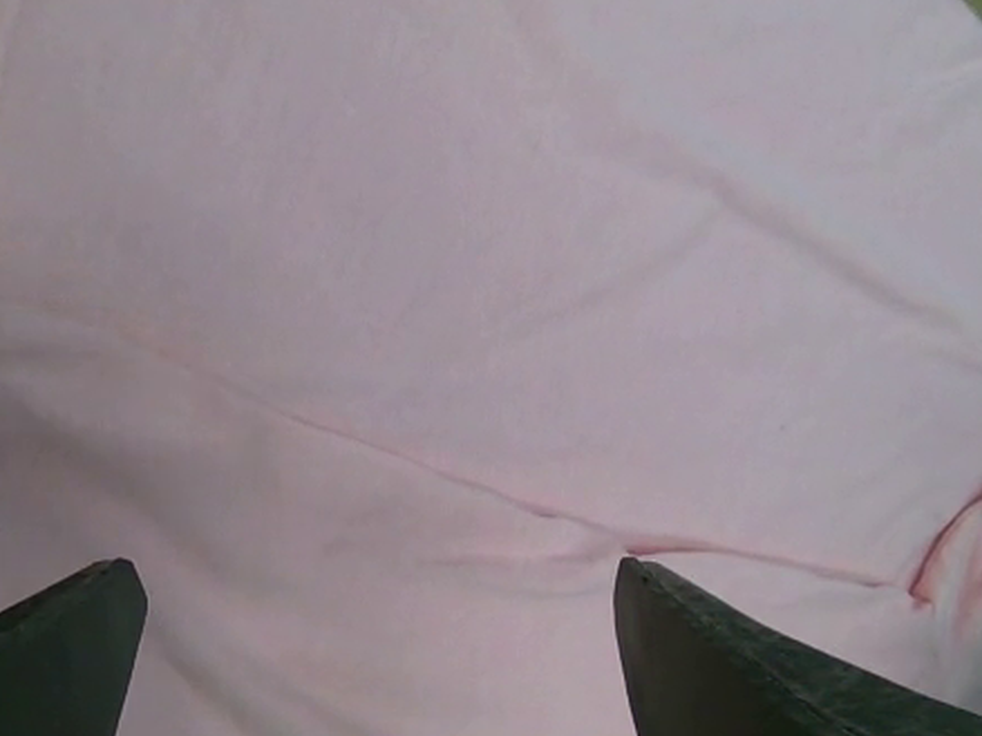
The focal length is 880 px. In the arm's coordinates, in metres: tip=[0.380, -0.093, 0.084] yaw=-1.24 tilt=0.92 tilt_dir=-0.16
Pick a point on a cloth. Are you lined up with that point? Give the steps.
Cloth: at (372, 285)
Going straight down, the gripper lands at: (238, 525)
Offset right in the picture ≈ 0.034 m
Offset up in the picture ≈ 0.057 m
Picture right, in the arm's axes = (cos(yaw), sin(yaw)) = (cos(-1.24), sin(-1.24)) = (0.325, -0.946)
Picture up, in the arm's axes = (-sin(yaw), cos(yaw)) = (0.946, 0.325)
Move = offset right × picture right + offset up × picture up = 0.034 × (0.325, -0.946) + 0.057 × (0.946, 0.325) = (0.065, -0.014) m
Goal = tip + move = (0.380, -0.093) + (0.065, -0.014) = (0.445, -0.107) m
Length of the move = √(0.065² + (-0.014)²) = 0.066 m
Lined up (within 0.02 m)? 0.066 ≥ 0.02, so no
